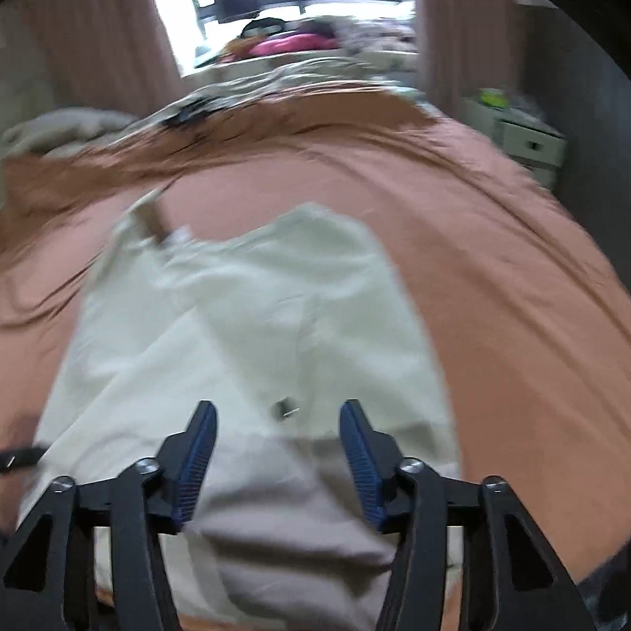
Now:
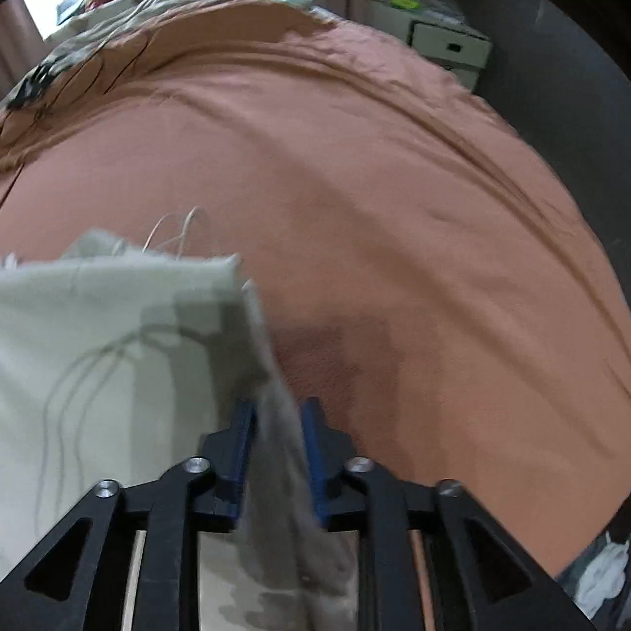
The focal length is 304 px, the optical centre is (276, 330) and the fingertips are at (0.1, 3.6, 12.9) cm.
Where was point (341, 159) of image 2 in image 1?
[444, 219]
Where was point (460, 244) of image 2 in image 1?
[519, 276]
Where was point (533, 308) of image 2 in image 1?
[569, 322]
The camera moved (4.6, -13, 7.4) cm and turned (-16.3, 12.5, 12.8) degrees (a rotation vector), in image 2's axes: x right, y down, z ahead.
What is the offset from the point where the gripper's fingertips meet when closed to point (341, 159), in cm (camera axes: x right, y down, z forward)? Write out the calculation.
Match in image 1: (444, 219)
Lens distortion: too large to triangulate
Depth by eye ≈ 26.0 cm
Right of the camera ≈ 6.5 cm
Down from the camera ≈ -16.9 cm
Offset = (right, down, depth) - fingertips = (6.5, -16.9, 26.0) - (0.1, 3.6, 12.9) = (6.4, -20.5, 13.1) cm
If I closed now, would that point be between the fingertips? no
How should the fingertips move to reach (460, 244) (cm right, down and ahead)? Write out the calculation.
Match in image 1: (519, 276)
Lens distortion: too large to triangulate
Depth by eye ≈ 22.2 cm
Right of the camera ≈ 16.1 cm
Down from the camera ≈ -7.6 cm
Offset = (right, down, depth) - fingertips = (16.1, -7.6, 22.2) - (0.1, 3.6, 12.9) = (16.0, -11.2, 9.3) cm
If I closed now, would that point be between the fingertips? no
